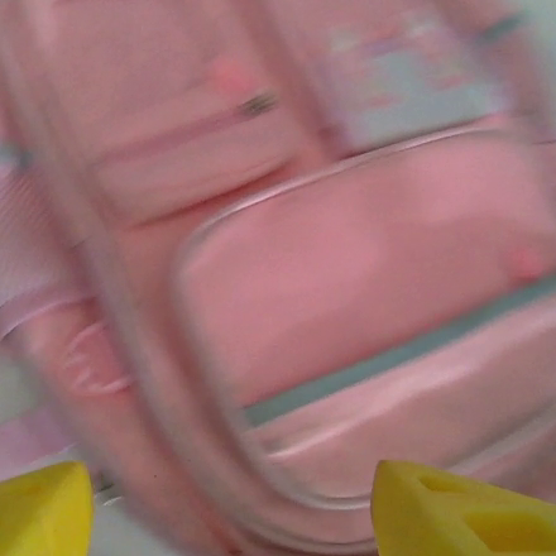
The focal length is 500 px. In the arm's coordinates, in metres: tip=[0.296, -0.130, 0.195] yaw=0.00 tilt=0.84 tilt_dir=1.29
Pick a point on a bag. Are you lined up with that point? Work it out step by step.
Bag: at (363, 291)
Where the gripper would land if lowered vertically: (140, 485)
Error right in the picture ~ 0.098 m
Error up in the picture ~ 0.088 m
Picture right, in the arm's axes = (cos(yaw), sin(yaw)) = (cos(0.00), sin(0.00)) = (1.000, 0.000)
Picture up, in the arm's axes = (-sin(yaw), cos(yaw)) = (0.000, 1.000)
Move = error right * picture right + error up * picture up = 0.098 * (1.000, 0.000) + 0.088 * (0.000, 1.000) = (0.098, 0.088) m
New position = tip + move = (0.296, -0.130) + (0.098, 0.088) = (0.394, -0.042) m
Length of the move = sqrt(0.098**2 + 0.088**2) = 0.132 m
Lined up (within 0.02 m)? 0.132 >= 0.02, so no
